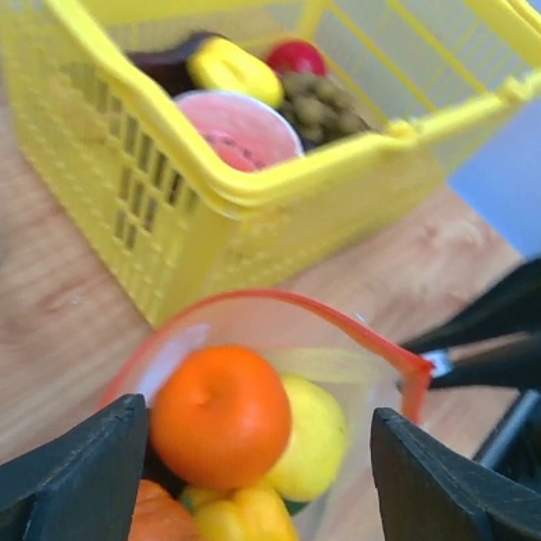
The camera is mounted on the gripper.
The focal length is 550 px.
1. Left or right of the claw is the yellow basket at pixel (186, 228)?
left
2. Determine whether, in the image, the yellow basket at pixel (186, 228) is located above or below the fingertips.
above
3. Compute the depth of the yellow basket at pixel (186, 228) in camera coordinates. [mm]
344
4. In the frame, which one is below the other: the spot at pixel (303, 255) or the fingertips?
the fingertips
